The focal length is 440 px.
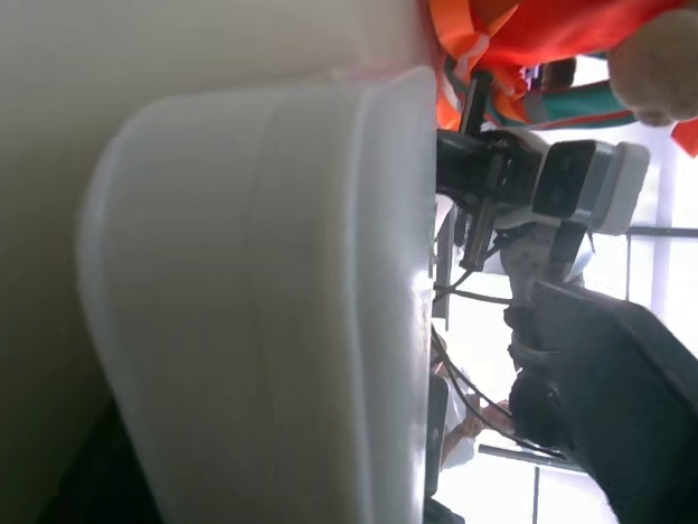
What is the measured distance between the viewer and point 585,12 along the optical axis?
0.321 metres

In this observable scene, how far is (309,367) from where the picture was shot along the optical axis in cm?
5.1

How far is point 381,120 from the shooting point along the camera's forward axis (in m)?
0.064

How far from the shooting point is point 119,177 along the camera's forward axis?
55mm

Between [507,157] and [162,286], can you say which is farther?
[507,157]

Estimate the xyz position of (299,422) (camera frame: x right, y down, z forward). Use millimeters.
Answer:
(-6, 19, 53)

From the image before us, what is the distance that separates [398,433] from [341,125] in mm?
43

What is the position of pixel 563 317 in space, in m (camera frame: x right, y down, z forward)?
(0.043, 0.011, 0.089)

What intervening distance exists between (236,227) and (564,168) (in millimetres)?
240

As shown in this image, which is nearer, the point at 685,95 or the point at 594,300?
the point at 594,300

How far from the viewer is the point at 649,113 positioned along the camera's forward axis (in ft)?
0.944

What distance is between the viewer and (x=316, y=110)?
58 millimetres

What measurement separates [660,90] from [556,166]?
0.328ft

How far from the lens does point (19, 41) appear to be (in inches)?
2.40

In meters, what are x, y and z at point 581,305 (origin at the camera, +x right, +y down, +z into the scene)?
(0.043, 0.008, 0.082)

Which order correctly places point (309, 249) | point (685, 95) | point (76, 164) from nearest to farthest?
point (309, 249) < point (76, 164) < point (685, 95)

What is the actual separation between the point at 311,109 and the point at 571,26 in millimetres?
361

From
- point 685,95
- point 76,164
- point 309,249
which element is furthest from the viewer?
point 685,95

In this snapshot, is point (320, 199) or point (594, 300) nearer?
point (320, 199)

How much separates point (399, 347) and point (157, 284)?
0.111ft

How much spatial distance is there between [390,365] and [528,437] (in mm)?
354

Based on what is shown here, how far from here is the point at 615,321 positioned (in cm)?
7.0

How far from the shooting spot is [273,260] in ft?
0.163
